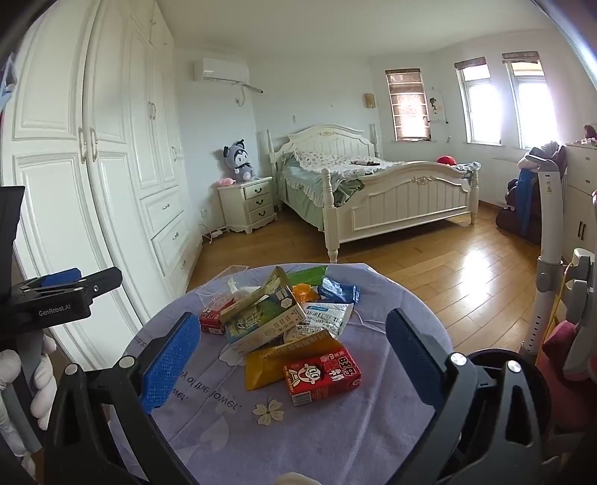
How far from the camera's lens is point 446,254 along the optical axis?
5.075 ft

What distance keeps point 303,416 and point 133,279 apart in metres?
0.955

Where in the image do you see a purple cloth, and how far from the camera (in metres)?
[336,440], 0.180 metres

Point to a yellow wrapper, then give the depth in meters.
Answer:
[269,364], 0.279 meters

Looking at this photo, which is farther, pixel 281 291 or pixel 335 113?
pixel 335 113

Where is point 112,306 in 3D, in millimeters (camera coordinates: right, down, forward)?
(-686, 218, 654)

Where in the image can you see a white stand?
(549, 261)

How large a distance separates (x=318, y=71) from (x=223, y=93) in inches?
66.55

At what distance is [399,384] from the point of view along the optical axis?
8.90 inches

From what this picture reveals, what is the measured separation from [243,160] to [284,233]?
3.808 ft

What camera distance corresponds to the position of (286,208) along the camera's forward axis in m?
3.456

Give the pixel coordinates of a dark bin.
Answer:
(541,388)

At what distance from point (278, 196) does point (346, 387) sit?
327.2cm

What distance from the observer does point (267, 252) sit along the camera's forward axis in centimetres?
214.9

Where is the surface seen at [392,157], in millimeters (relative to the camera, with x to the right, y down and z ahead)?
(1799, -1655, 3664)

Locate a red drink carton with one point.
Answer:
[323, 375]

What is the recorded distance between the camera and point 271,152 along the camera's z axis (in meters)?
3.299

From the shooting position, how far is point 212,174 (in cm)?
270.0

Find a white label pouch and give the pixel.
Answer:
[325,315]

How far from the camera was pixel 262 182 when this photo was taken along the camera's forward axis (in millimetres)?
2831

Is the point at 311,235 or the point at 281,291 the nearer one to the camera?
the point at 281,291

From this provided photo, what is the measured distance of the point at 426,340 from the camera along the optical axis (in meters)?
0.080

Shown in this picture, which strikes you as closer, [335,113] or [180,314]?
[180,314]
